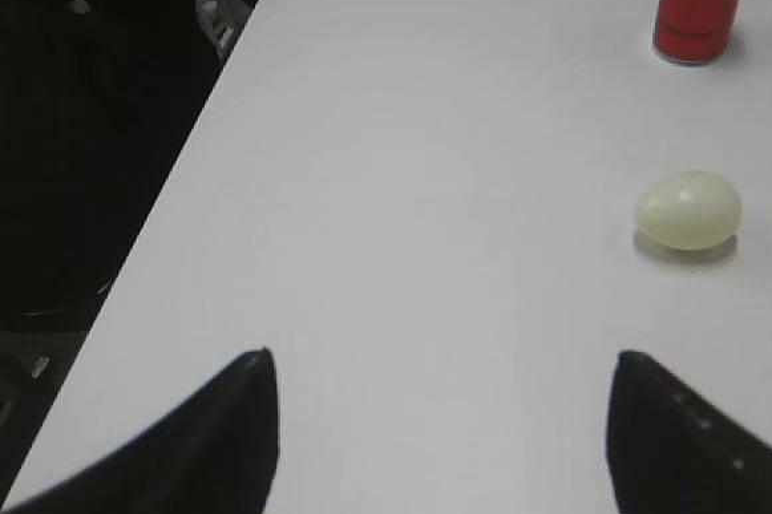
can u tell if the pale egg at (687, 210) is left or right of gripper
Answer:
right
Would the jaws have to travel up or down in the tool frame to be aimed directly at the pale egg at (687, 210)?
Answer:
down
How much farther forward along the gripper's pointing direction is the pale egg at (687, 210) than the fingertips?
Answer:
approximately 230 millimetres
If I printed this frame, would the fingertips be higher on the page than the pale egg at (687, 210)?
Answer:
no
